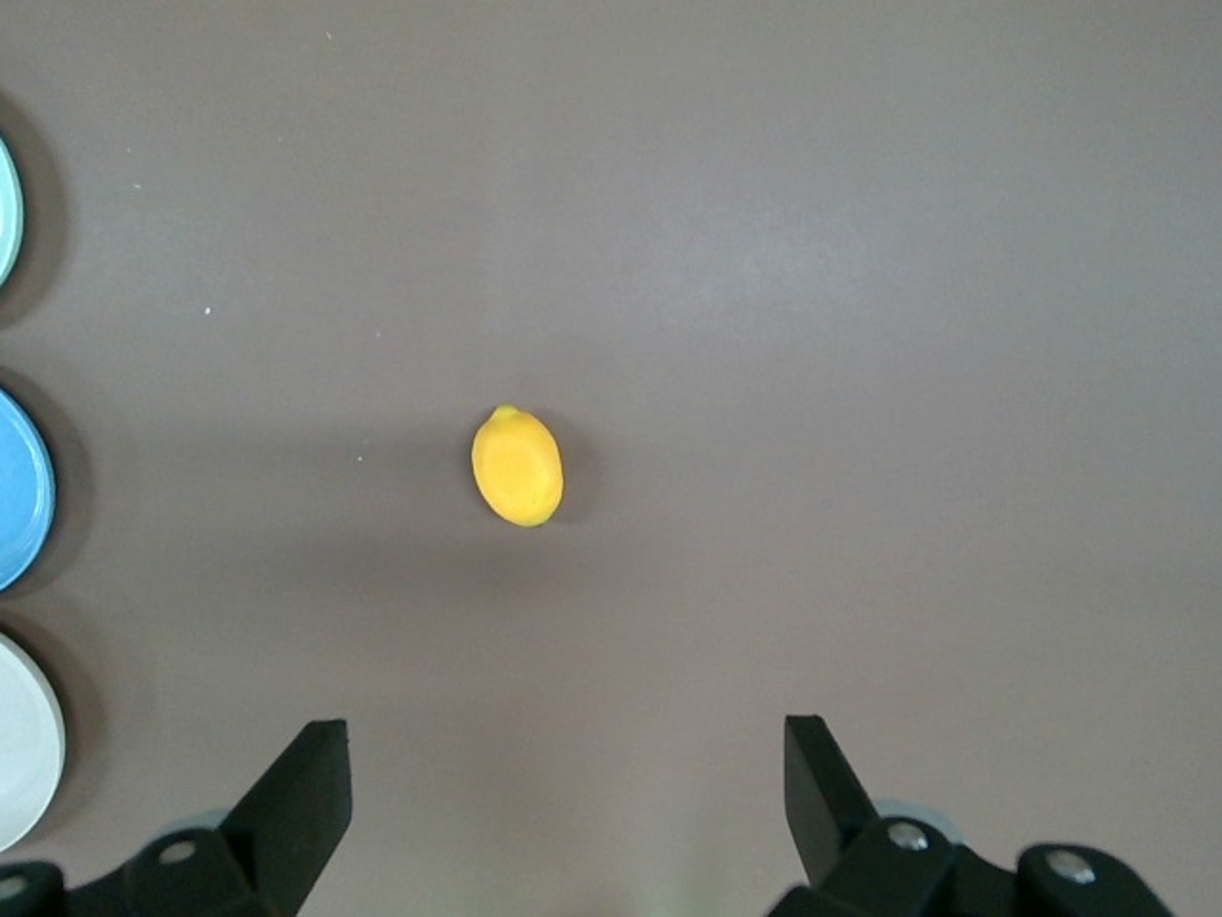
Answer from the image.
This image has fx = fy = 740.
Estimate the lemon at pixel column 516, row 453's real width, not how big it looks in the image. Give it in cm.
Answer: Approx. 6.3 cm
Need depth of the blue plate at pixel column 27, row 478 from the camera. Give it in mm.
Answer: Approx. 571 mm
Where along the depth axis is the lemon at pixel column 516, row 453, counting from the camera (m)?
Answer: Approx. 0.523 m
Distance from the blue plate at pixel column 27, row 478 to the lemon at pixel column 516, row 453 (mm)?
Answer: Approx. 393 mm
